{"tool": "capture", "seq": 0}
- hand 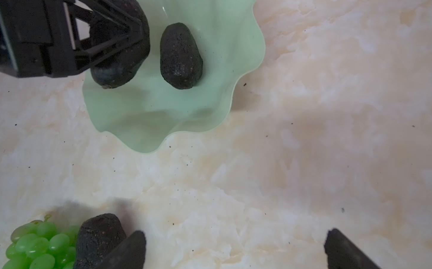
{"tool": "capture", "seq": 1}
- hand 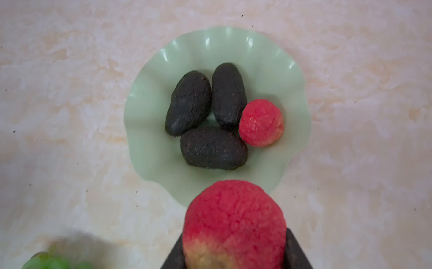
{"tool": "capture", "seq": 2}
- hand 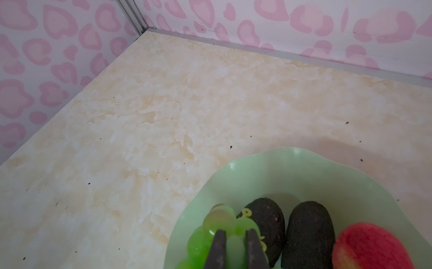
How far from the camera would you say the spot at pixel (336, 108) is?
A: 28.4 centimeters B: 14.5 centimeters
A
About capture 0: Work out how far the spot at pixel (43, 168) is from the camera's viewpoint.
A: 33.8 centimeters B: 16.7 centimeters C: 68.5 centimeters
A
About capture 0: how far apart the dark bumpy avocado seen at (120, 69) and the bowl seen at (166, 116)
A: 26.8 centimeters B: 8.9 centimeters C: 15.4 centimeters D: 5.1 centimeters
B
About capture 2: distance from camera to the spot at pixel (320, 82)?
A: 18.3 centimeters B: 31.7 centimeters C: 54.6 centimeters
B
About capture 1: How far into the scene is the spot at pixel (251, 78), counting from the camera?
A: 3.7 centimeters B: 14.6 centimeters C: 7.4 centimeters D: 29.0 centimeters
D
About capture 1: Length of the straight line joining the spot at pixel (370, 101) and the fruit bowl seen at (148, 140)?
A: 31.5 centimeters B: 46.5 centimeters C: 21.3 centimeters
A
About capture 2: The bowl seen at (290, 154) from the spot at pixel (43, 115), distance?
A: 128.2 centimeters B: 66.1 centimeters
B
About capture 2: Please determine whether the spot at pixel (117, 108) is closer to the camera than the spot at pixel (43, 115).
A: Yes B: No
A
